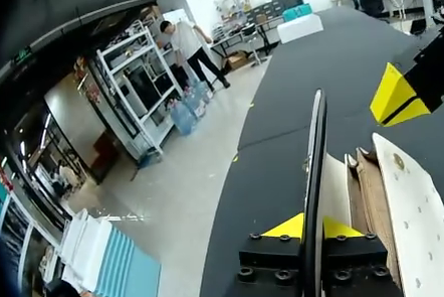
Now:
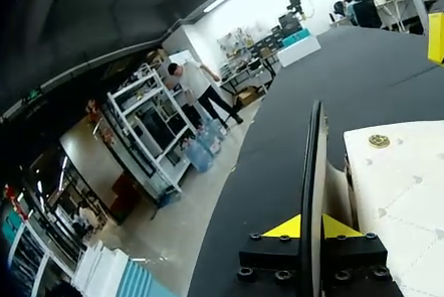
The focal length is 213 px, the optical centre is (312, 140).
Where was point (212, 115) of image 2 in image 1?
[200, 77]
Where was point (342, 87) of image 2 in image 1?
[346, 87]
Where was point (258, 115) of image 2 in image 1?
[257, 98]
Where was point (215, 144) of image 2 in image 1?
[200, 107]
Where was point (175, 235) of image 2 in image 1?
[154, 198]
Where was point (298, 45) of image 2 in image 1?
[300, 23]
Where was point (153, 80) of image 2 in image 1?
[144, 37]
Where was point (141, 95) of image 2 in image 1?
[130, 52]
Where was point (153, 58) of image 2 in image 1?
[146, 15]
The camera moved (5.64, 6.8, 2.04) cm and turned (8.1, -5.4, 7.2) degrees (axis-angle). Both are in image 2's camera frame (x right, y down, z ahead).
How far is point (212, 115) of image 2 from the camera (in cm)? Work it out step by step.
Match in image 1: (200, 77)
Lens distortion: too large to triangulate
Depth by eye ≈ 418.4 cm
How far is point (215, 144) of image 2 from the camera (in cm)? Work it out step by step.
Match in image 1: (200, 107)
Lens distortion: too large to triangulate
Depth by eye ≈ 333.8 cm
